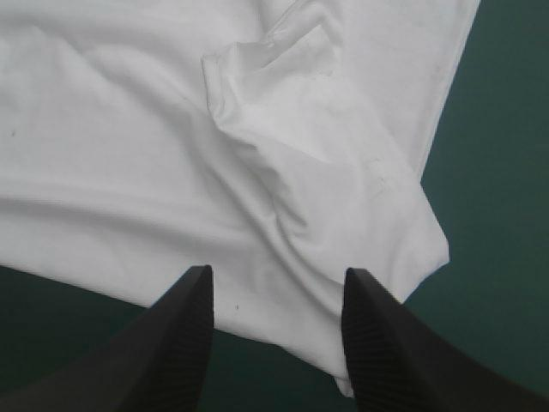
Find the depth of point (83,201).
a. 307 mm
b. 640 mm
a
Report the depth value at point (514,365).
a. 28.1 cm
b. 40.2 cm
a
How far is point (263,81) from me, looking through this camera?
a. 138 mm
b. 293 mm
b
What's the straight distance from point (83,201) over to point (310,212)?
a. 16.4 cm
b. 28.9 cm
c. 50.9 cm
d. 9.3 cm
a
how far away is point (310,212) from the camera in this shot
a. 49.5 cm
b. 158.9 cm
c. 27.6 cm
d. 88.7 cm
c
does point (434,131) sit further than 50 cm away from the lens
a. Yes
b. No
b
